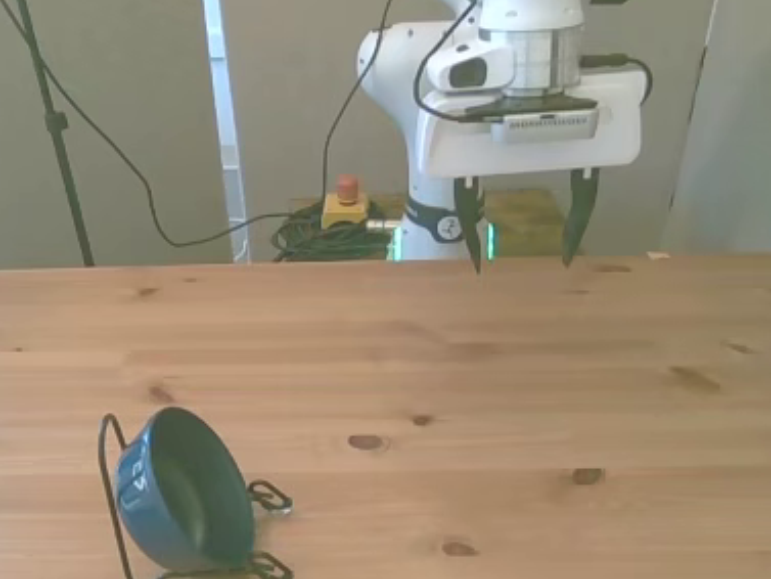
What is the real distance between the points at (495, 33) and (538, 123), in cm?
8.8
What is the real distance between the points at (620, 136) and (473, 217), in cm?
14.4
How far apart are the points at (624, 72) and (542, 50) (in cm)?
9.6
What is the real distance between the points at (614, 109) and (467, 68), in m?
0.138
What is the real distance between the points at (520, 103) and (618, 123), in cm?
9.3
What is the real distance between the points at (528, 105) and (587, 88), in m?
0.055
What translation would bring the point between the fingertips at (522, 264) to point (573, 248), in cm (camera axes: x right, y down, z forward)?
4.4, -1.4, -1.9
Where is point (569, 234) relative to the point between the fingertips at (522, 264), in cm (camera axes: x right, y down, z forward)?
3.8, -2.7, -2.6
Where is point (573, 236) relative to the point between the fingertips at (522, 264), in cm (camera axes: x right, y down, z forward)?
4.2, -2.5, -2.5
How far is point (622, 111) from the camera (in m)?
0.695
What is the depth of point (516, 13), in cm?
64.1
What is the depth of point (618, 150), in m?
0.710
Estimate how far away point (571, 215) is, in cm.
74.5
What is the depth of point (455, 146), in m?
0.708
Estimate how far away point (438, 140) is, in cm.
70.5
